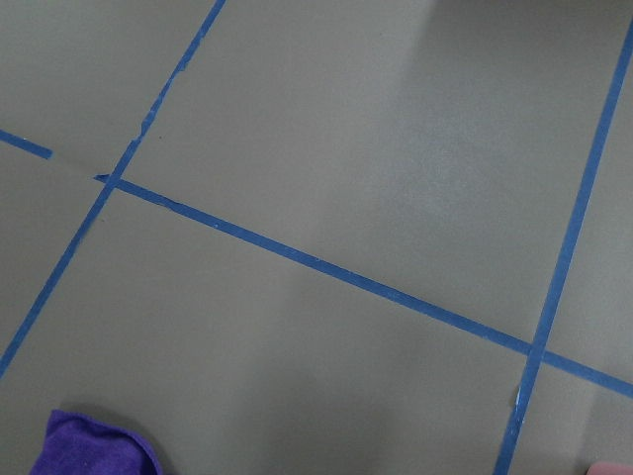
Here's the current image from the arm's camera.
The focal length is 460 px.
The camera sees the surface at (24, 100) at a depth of 46.4 cm.
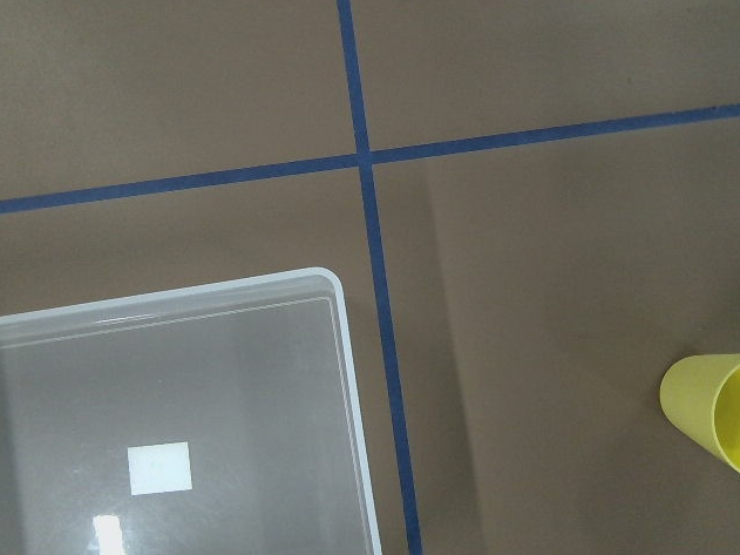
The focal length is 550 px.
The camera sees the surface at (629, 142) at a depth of 40.8 cm.
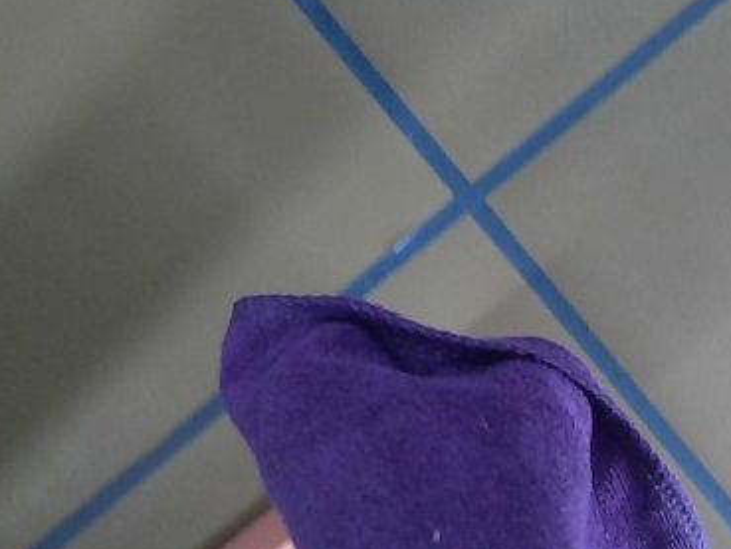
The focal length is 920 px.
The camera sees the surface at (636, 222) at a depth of 43.4 cm.
